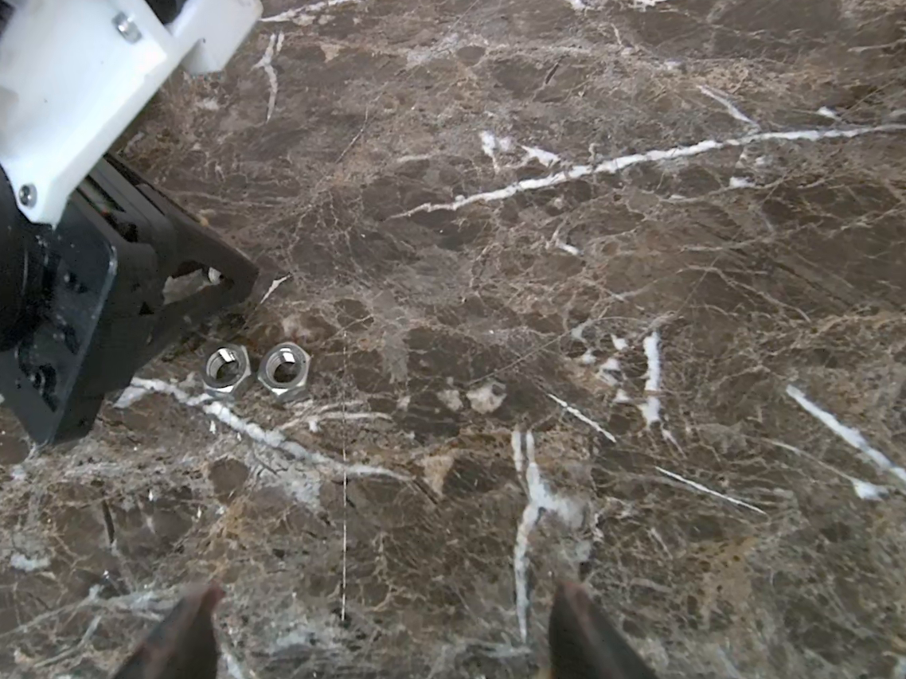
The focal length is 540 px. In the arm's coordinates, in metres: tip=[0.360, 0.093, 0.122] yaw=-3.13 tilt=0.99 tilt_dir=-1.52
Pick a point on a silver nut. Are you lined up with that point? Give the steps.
Silver nut: at (283, 365)
Going straight down, the gripper lands at: (401, 631)
Gap right in the image ≈ -0.052 m
Gap up in the image ≈ 0.096 m
Image right, in the arm's axes = (cos(yaw), sin(yaw)) = (cos(-3.13), sin(-3.13)) = (-1.000, -0.012)
Image up, in the arm's axes = (-sin(yaw), cos(yaw)) = (0.012, -1.000)
Move = gap right × image right + gap up × image up = -0.052 × (-1.000, -0.012) + 0.096 × (0.012, -1.000) = (0.053, -0.095) m
Target = tip + move = (0.360, 0.093) + (0.053, -0.095) = (0.413, -0.002) m
Length of the move = √(0.053² + (-0.095)²) = 0.109 m
Lined up (within 0.02 m)? 0.109 ≥ 0.02, so no
